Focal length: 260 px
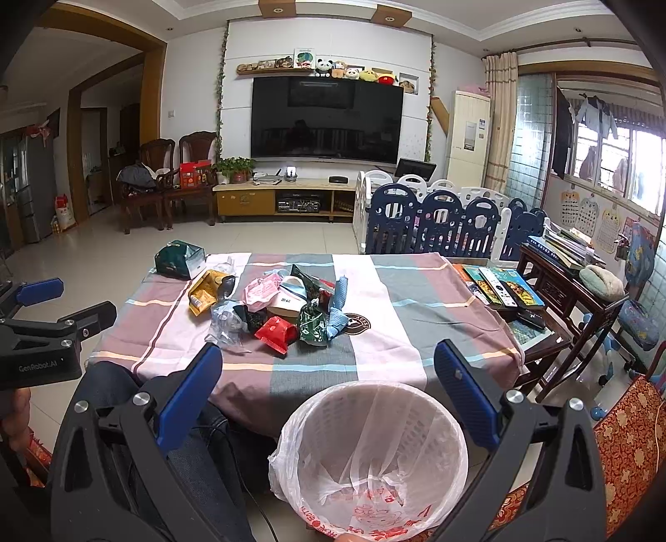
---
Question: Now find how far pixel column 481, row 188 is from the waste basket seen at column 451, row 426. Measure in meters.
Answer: Roughly 2.80 m.

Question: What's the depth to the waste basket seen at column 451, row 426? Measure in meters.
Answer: Its depth is about 0.32 m.

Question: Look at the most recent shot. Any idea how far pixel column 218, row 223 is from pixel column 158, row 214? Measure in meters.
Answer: My estimate is 0.73 m.

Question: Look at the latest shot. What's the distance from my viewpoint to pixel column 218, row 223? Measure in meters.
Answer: Close to 2.52 m.

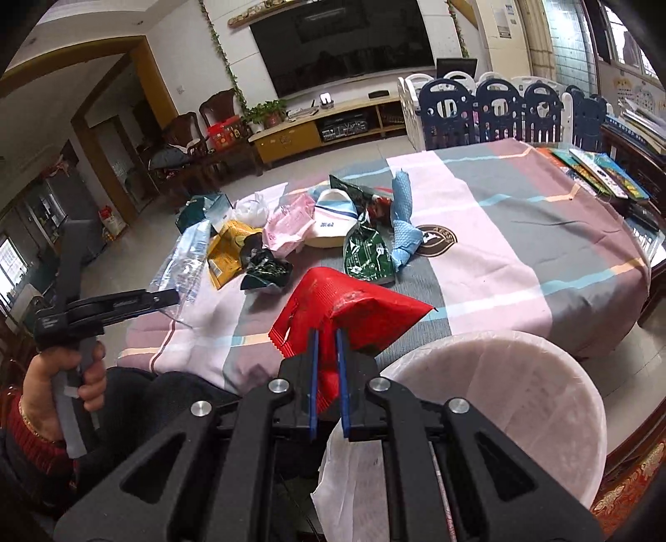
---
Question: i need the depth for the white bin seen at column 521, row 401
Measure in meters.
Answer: Somewhere near 0.21 m.

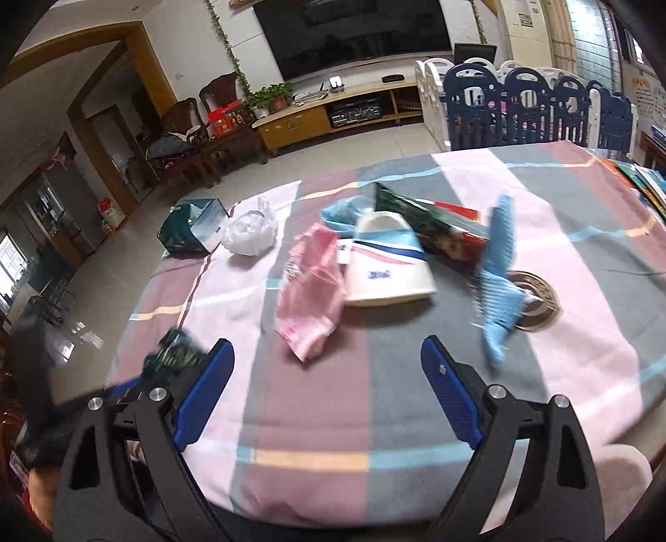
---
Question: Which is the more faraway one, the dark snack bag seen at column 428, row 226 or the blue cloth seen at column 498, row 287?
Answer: The dark snack bag is more distant.

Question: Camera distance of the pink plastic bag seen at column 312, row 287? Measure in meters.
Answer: Maybe 0.22 m.

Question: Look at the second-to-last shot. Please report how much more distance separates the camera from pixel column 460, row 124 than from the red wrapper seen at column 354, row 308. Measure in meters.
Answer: 1.12 m.

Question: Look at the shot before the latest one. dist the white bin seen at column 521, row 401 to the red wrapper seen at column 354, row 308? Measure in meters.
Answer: Roughly 0.28 m in a straight line.

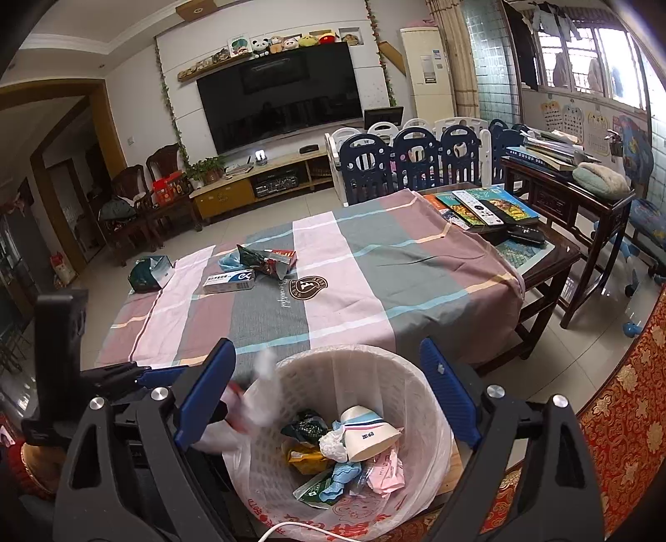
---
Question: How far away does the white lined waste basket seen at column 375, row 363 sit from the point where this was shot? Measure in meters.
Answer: Approximately 0.35 m.

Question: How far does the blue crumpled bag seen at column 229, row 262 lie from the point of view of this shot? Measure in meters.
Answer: Estimated at 0.61 m.

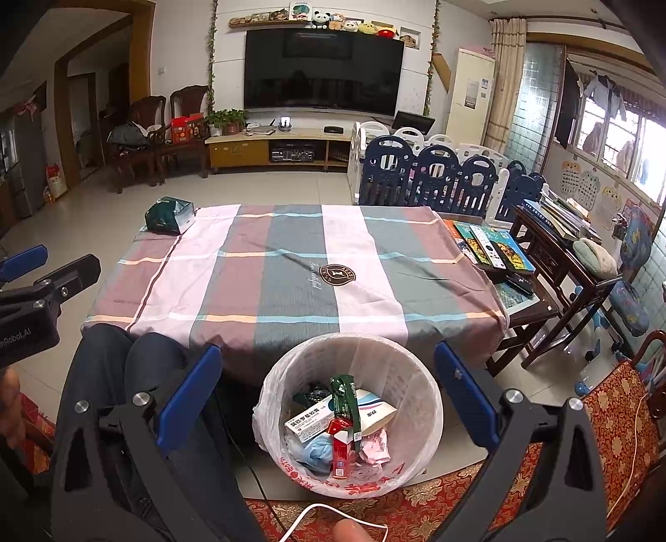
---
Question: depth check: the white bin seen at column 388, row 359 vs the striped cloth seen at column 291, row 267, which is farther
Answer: I think the striped cloth.

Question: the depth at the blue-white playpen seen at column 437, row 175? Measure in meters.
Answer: It's 1.72 m away.

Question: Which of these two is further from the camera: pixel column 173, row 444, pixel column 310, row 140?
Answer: Pixel column 310, row 140 is farther.

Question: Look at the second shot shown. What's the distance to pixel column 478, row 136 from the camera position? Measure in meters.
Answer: Close to 1.27 m.

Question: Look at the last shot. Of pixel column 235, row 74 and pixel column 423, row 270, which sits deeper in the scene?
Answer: Probably pixel column 235, row 74.

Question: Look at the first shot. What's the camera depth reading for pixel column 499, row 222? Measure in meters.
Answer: Close to 1.77 m.

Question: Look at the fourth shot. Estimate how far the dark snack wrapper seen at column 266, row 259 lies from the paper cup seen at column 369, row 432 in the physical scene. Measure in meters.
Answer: Straight line: 0.39 m.

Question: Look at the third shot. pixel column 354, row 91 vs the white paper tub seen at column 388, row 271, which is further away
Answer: Pixel column 354, row 91 is deeper.

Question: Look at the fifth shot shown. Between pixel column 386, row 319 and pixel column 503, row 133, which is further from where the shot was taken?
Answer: It would be pixel column 503, row 133.

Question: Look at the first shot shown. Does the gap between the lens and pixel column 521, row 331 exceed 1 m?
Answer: no

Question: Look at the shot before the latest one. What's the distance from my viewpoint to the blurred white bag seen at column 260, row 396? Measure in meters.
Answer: 0.33 m, roughly.

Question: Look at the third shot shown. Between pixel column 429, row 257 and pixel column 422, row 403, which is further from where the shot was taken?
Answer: Probably pixel column 429, row 257.

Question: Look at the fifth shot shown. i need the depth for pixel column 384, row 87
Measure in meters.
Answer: The camera is 2.23 m from pixel column 384, row 87.

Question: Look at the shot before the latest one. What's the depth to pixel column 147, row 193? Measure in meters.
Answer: Looks like 2.31 m.

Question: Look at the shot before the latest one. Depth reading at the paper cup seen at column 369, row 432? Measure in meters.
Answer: Maybe 0.34 m.

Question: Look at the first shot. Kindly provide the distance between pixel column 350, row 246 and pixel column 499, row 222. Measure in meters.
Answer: About 1.31 m.

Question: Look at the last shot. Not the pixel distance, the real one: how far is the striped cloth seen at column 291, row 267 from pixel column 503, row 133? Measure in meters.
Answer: About 2.97 m apart.

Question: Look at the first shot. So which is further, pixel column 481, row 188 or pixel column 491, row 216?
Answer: Pixel column 481, row 188 is the more distant one.

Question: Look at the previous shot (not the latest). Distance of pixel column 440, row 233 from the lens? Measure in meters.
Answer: 0.58 m.

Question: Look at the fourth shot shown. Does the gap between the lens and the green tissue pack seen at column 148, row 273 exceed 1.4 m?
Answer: no

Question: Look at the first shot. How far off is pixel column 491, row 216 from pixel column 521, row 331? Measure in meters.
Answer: I get 1.55 m.

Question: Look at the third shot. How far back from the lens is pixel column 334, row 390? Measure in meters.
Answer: Somewhere near 0.21 m.

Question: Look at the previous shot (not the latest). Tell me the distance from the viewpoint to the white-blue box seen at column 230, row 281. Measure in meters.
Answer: The depth is 0.56 m.

